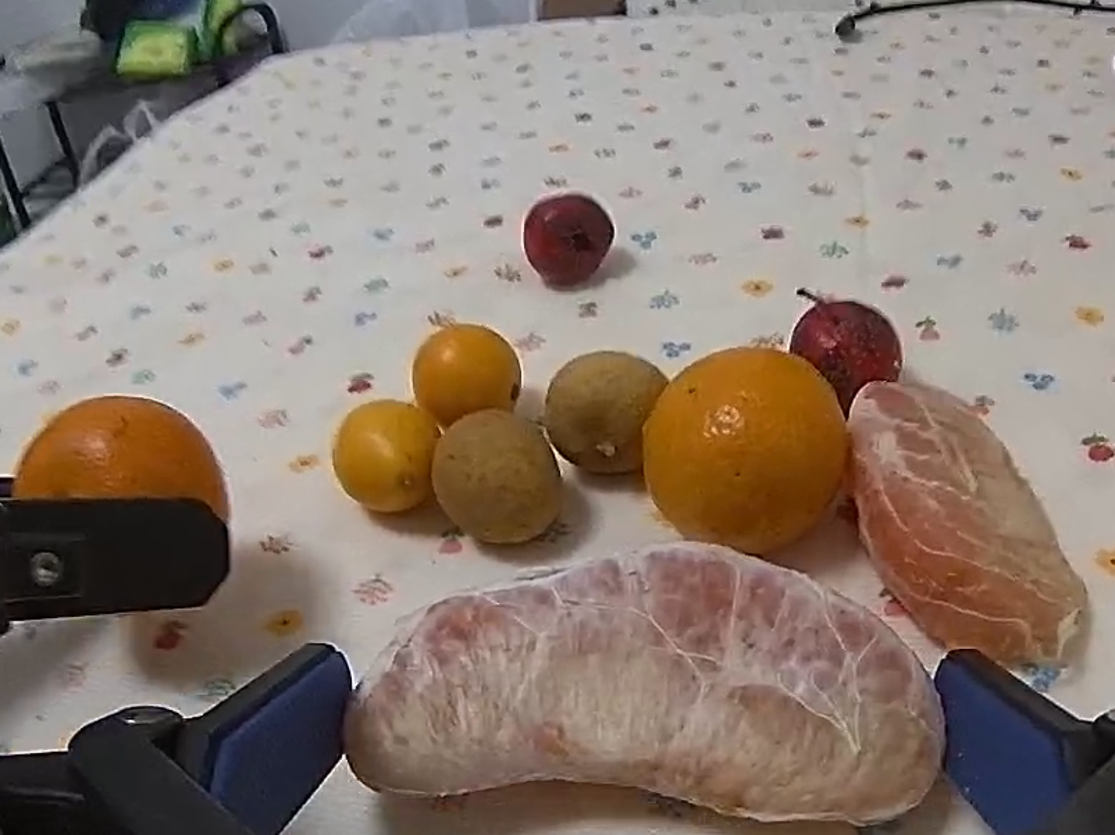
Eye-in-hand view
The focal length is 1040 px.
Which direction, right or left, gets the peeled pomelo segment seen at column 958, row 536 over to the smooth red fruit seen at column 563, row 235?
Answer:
left
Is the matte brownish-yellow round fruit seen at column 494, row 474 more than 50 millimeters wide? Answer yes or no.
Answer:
no
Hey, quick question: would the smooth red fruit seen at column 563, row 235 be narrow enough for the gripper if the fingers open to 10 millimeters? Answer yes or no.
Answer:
no
